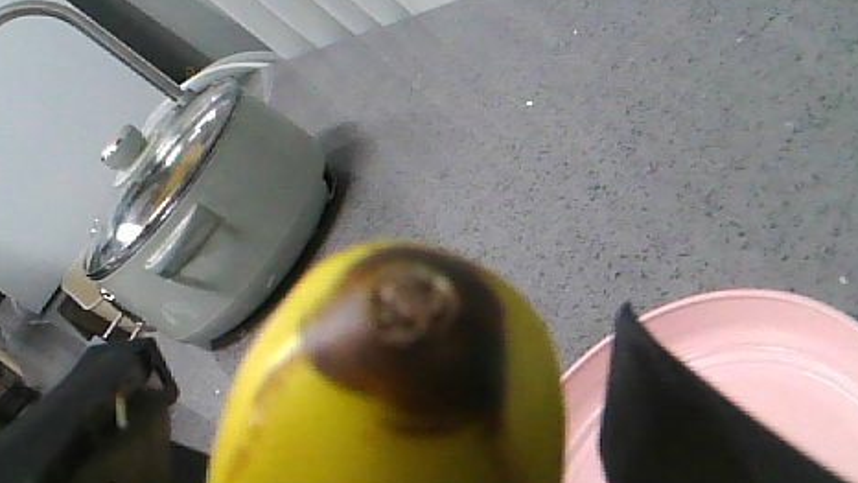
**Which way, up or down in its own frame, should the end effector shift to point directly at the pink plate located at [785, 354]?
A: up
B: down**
B

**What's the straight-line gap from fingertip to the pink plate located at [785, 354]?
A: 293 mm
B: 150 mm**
A

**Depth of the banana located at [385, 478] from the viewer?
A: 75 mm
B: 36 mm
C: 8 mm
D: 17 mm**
A

